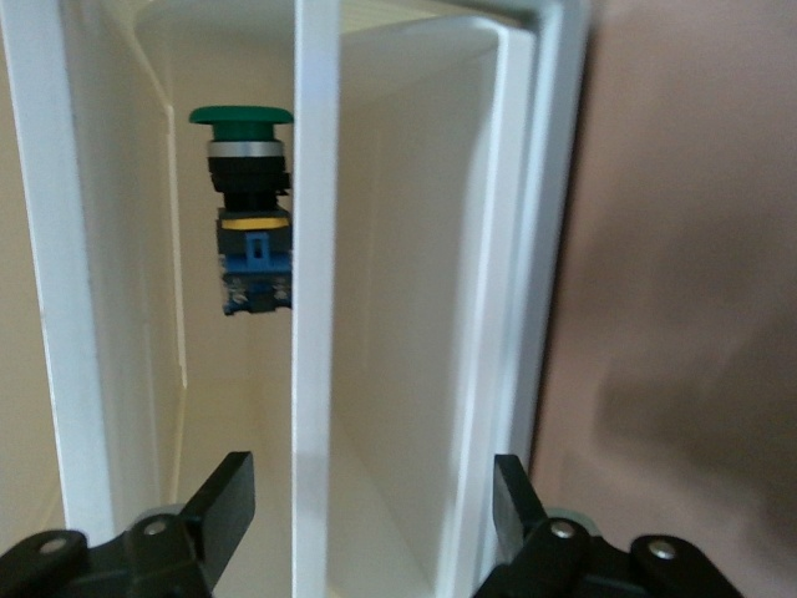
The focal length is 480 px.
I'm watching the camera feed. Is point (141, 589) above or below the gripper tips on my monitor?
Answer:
Below
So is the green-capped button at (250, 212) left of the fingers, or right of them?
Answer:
Left!
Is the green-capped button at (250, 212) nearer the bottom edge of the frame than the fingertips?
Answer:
No
